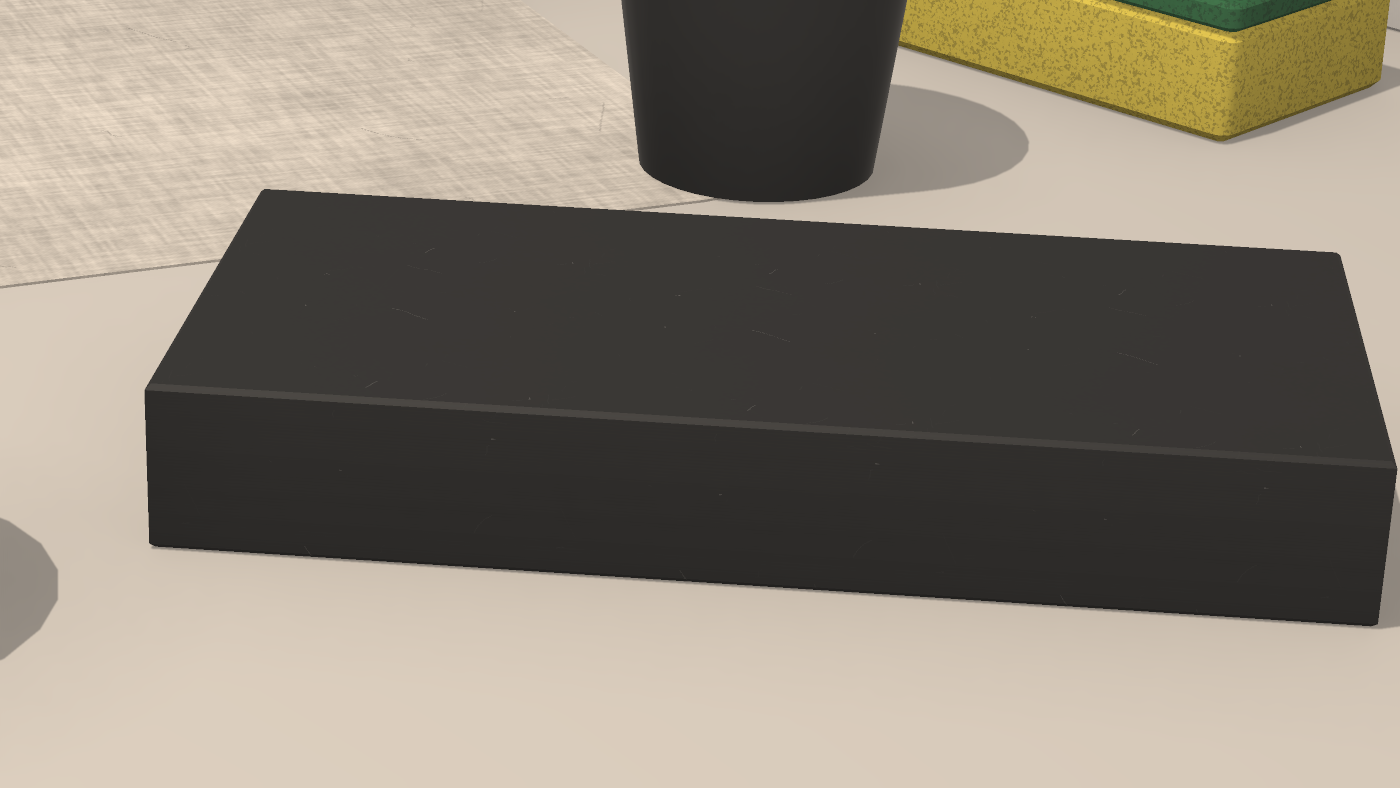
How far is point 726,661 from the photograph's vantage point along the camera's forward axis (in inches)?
19.01

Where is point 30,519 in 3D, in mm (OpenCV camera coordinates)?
(-102, 19, 518)

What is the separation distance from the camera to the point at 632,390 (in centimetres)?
50.4

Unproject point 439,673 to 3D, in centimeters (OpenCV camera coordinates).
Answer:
(-3.6, 3.9, 47.6)

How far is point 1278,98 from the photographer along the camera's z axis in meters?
0.709

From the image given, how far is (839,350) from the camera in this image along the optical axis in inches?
20.50

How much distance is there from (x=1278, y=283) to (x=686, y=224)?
98 mm

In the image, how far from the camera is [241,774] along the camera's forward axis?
1.472 ft

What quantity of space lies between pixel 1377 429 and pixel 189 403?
174 mm

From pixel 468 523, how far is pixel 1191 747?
0.369ft

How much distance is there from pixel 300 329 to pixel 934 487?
0.332ft

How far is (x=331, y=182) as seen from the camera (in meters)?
0.659

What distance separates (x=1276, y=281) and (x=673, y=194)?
0.479 feet

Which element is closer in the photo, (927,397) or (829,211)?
(927,397)

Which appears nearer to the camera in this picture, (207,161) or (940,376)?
(940,376)

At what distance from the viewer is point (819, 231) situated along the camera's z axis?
0.568 meters

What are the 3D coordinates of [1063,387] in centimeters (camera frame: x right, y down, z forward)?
(5.4, -0.1, 51.0)

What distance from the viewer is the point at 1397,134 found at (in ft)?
2.330

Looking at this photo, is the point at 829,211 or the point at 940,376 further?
the point at 829,211

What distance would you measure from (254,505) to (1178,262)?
16.0 centimetres

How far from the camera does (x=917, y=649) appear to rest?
488 millimetres
